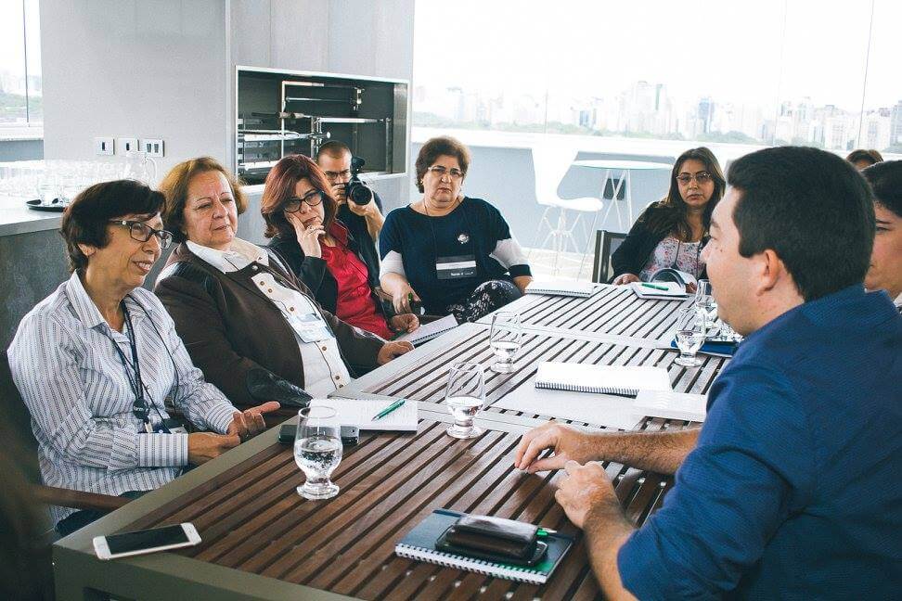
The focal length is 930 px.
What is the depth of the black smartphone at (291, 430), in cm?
187.4
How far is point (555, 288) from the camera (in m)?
3.729
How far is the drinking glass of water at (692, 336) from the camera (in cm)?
265.4
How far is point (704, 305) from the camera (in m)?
2.975
